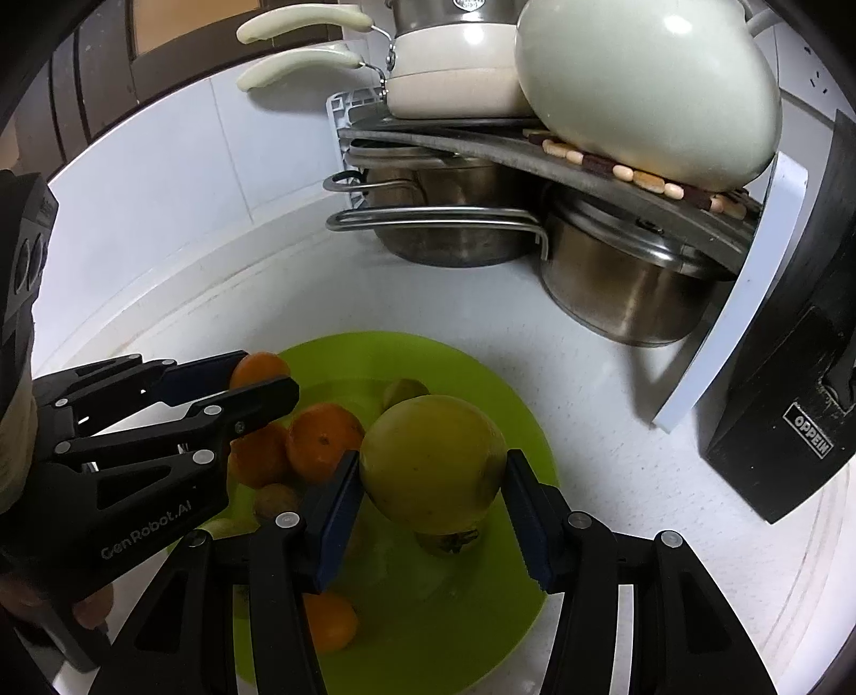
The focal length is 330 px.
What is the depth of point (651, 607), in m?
0.05
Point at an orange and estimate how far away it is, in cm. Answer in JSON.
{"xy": [325, 430], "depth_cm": 14.5}
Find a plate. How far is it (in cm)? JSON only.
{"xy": [438, 621], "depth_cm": 11.2}
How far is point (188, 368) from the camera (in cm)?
12.2
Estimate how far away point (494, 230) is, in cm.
25.7
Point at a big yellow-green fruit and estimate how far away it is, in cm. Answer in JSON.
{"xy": [432, 457], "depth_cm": 9.1}
